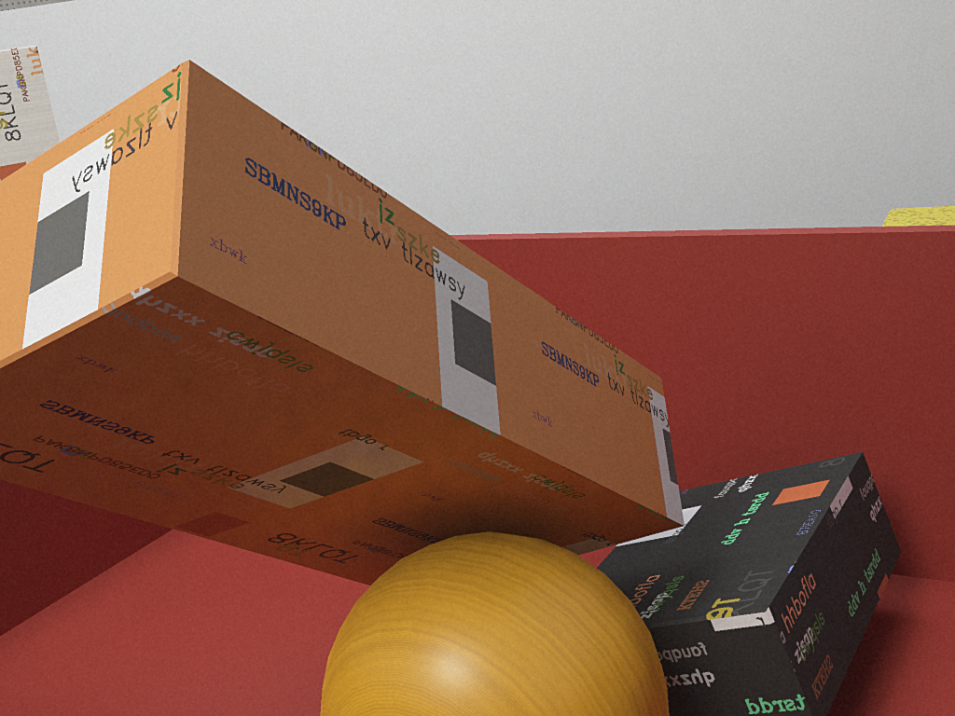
If you stretched a string from the box near [297, 353] straight to point [326, 714], how long would it be? Answer in a sentence.
Answer: Measured point to point, the box near [297, 353] and point [326, 714] are 4.1 inches apart.
Range to the box near [297, 353]? Answer in a sentence.
Answer: In camera coordinates, the box near [297, 353] has a depth of 7.9 inches.
Which of point [826, 215] and point [326, 714] is at the greater distance from the camera? Answer in a sentence.
Answer: As for point [826, 215] and point [326, 714], the farther away is point [826, 215].
Compute the depth of point [153, 181] in camera coordinates. Answer in a sentence.
Answer: The distance from the camera to point [153, 181] comes out to 7.4 inches.
closer to camera: point [238, 605] or point [162, 277]? Answer in a sentence.
Answer: Of point [162, 277] and point [238, 605], the one nearer the lens is point [162, 277].
Under 5 inches from the camera, point [236, 406]?
Answer: no
Length of the straight line joining point [826, 215] and point [236, 406]? Answer in a sentence.
Answer: In the real scene, point [826, 215] and point [236, 406] are separated by 32.3 inches, point to point.
